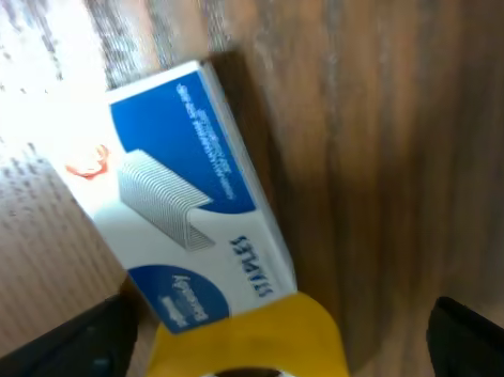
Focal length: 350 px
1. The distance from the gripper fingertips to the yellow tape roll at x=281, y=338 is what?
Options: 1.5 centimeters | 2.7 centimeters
1.5 centimeters
